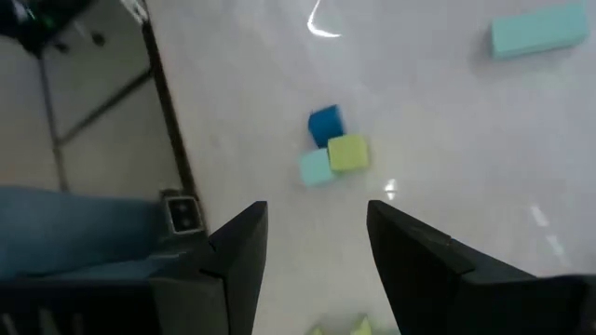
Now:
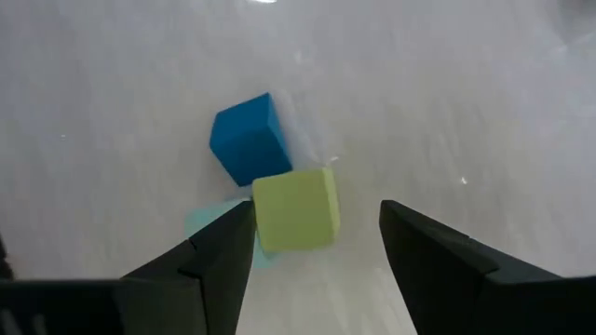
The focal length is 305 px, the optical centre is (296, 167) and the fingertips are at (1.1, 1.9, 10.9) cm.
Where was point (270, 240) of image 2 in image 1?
[335, 164]
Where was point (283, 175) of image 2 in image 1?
[342, 137]
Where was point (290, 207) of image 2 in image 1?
[345, 148]
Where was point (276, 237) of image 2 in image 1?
[339, 161]
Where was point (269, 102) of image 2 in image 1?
[336, 109]
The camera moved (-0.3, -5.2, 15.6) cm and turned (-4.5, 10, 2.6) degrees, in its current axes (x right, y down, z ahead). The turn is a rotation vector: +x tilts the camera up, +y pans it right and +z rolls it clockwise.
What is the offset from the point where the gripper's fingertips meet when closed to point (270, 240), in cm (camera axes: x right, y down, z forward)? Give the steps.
Match in image 1: (335, 164)
Lens distortion: small
Corrected for the turn = (335, 164) rotated by (4.5, -10, -2.6) degrees = (281, 139)
Shift in y = 139 − 240 = -101 px
Pixels from centre = 139 − 167 = -28 px
Depth = (focal length × move down − pixels from centre × move ahead) / shift = (305 × (-5.2) − (-28) × 15.6) / (-101) = (-1586 − (-436.8)) / (-101) = -1149.2 / (-101) = 11.4 cm
Right of the camera = (x − centre x) × depth / focal length = (270 − 296) × 11.4 / 305 = -1.0 cm
Down from the camera = (y − centre y) × depth / focal length = (240 − 167) × 11.4 / 305 = 2.7 cm
From the fingertips = (right, down, depth) − fingertips = (-1.0, 2.7, 11.4) − (1.1, 1.9, 10.9) = (-2.1, 0.8, 0.5) cm
Between the fingers? maybe
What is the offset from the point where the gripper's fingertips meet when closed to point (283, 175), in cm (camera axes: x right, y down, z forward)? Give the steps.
Match in image 1: (342, 137)
Lens distortion: small
Corrected for the turn = (342, 137) rotated by (4.5, -10, -2.6) degrees = (287, 112)
Shift in y = 112 − 175 = -63 px
Pixels from centre = 112 − 167 = -55 px
Depth = (focal length × move down − pixels from centre × move ahead) / shift = (305 × (-5.2) − (-55) × 15.6) / (-63) = (-1586 − (-858)) / (-63) = -728 / (-63) = 11.6 cm
Right of the camera = (x − centre x) × depth / focal length = (283 − 296) × 11.6 / 305 = -0.5 cm
Down from the camera = (y − centre y) × depth / focal length = (175 − 167) × 11.6 / 305 = 0.3 cm
From the fingertips = (right, down, depth) − fingertips = (-0.5, 0.3, 11.6) − (1.1, 1.9, 10.9) = (-1.6, -1.6, 0.7) cm
Between the fingers? maybe
